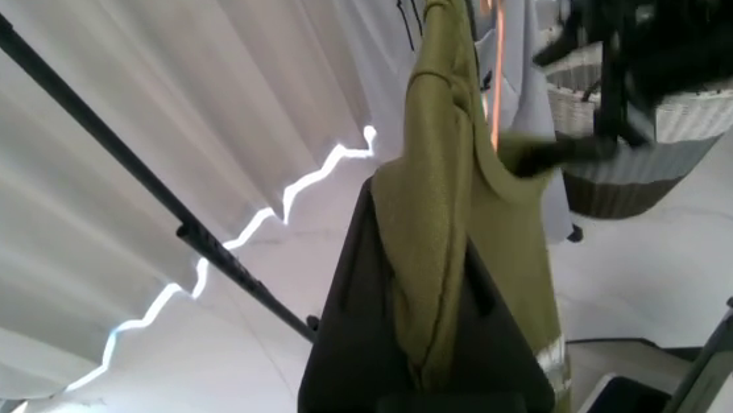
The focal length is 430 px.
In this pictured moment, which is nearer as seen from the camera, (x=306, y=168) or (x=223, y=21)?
(x=223, y=21)

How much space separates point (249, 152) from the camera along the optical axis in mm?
1445

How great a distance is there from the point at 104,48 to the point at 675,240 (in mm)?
1554

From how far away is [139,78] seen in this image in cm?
110.7

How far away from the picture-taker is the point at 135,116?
1152 millimetres

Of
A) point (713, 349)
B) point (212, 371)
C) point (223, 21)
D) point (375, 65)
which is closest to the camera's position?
point (713, 349)

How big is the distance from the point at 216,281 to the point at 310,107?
2.312 ft

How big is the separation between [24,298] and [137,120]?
620mm

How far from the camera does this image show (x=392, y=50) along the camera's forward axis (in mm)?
794

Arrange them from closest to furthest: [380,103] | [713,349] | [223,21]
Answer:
1. [713,349]
2. [380,103]
3. [223,21]

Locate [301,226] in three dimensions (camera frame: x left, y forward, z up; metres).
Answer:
(0.235, 1.566, -0.072)

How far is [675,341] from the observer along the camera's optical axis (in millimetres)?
1024

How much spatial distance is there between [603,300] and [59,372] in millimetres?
1666

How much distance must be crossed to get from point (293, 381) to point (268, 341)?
16.4 cm

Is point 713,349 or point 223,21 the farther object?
point 223,21

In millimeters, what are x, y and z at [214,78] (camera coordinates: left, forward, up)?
(444, 1238, 374)

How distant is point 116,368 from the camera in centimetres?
143.3

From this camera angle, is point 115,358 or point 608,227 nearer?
point 608,227

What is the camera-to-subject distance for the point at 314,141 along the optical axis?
1.609 metres

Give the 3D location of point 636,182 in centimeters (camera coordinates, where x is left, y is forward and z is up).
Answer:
(-68.7, 109.0, 6.1)

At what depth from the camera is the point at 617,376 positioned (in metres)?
0.796

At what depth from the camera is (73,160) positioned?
3.652 ft

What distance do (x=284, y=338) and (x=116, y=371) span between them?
60.7 centimetres
